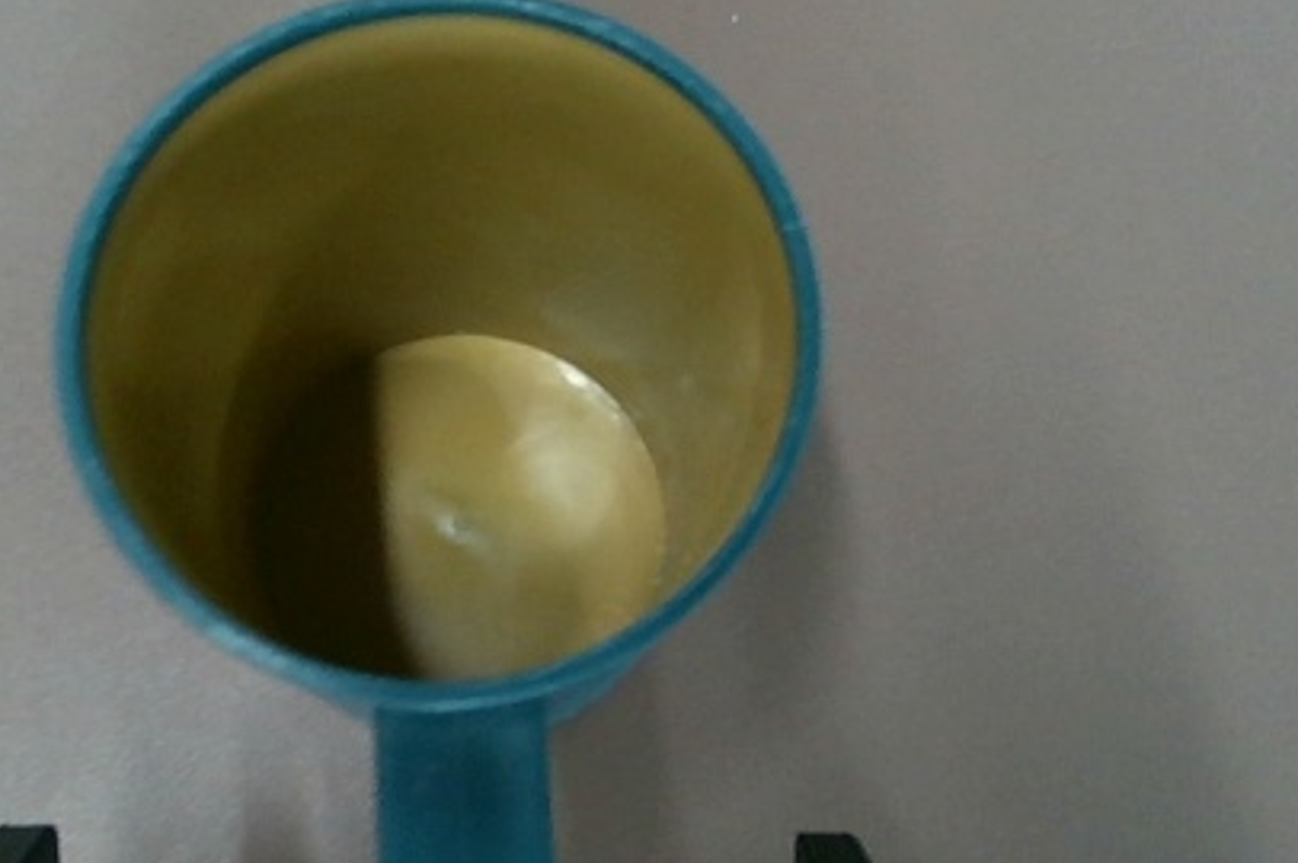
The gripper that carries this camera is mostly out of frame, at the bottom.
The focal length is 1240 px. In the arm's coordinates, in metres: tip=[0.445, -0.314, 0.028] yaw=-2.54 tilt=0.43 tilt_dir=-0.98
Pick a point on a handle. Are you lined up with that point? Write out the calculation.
Handle: at (465, 839)
Spot straight below the gripper: (434, 853)
Gap right in the picture ~ 0.005 m
Gap up in the picture ~ 0.002 m
Picture right, in the arm's axes = (cos(yaw), sin(yaw)) = (cos(-2.54), sin(-2.54)) = (-0.824, -0.566)
Picture up, in the arm's axes = (-sin(yaw), cos(yaw)) = (0.566, -0.824)
Move = gap right * picture right + gap up * picture up = 0.005 * (-0.824, -0.566) + 0.002 * (0.566, -0.824) = (-0.003, -0.004) m
New position = tip + move = (0.445, -0.314) + (-0.003, -0.004) = (0.442, -0.318) m
Distance to move = sqrt((-0.003)**2 + (-0.004)**2) = 0.005 m
Lined up (within 0.02 m)? 0.005 < 0.02, so yes
